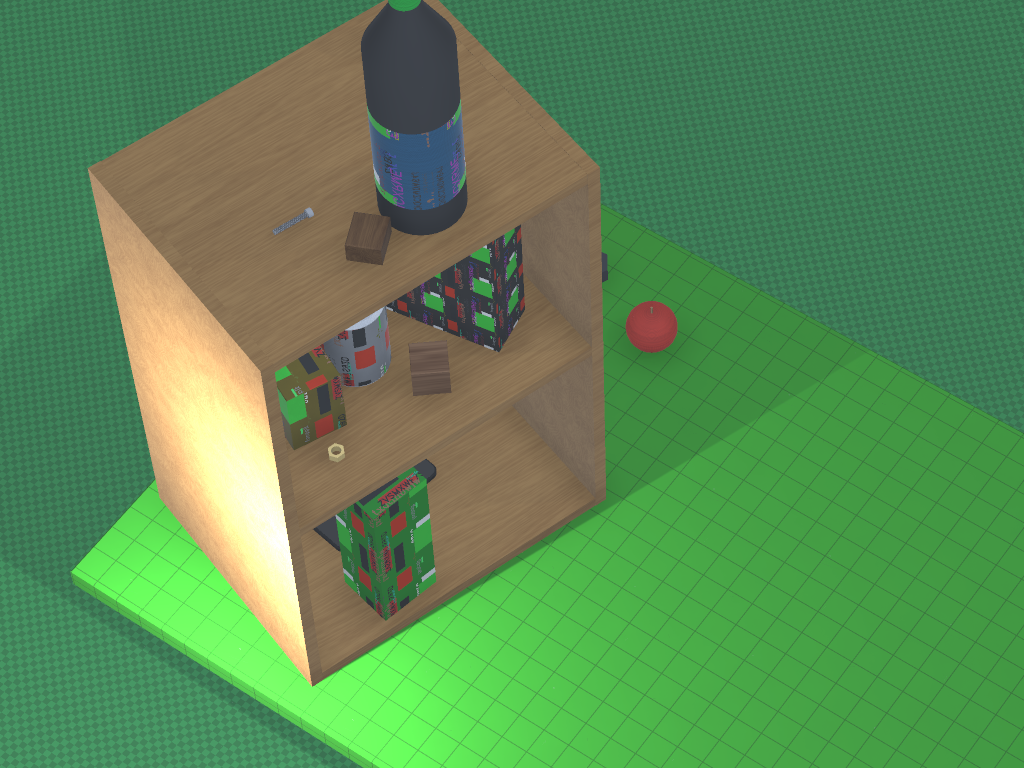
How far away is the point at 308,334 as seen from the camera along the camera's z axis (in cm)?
322.7

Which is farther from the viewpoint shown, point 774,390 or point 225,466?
point 774,390

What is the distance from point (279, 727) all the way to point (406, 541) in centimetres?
91.4

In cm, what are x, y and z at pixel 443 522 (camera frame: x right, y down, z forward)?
(-7.6, 15.4, 379.4)

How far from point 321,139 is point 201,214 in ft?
0.476

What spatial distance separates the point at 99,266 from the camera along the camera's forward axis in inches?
193.91

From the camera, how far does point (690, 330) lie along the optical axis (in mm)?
3949

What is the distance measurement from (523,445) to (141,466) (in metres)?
1.024

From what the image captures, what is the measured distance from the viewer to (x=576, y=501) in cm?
380.4

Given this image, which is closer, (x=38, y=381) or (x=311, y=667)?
(x=311, y=667)

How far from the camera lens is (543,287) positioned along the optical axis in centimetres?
359.3

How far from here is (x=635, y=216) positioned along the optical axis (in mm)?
4945

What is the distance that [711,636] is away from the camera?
3.716 metres

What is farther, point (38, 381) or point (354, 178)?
point (38, 381)

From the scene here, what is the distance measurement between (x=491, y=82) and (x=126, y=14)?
1.907 metres

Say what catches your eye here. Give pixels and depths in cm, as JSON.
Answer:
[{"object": "block", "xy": [368, 238], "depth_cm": 325.6}, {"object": "bolt", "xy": [295, 220], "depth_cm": 329.6}]

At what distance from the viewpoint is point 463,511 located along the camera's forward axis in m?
3.801

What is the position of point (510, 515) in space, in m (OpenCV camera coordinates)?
(-0.002, 0.146, 3.796)
